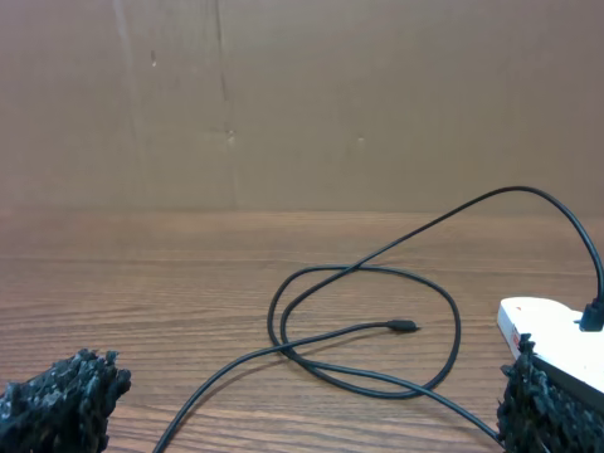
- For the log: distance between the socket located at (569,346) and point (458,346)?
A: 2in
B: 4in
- B
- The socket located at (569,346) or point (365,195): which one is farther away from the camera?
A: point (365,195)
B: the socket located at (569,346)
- A
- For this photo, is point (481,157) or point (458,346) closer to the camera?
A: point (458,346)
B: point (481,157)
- A
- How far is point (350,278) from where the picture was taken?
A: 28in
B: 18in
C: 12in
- B
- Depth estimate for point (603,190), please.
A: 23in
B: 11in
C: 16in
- A
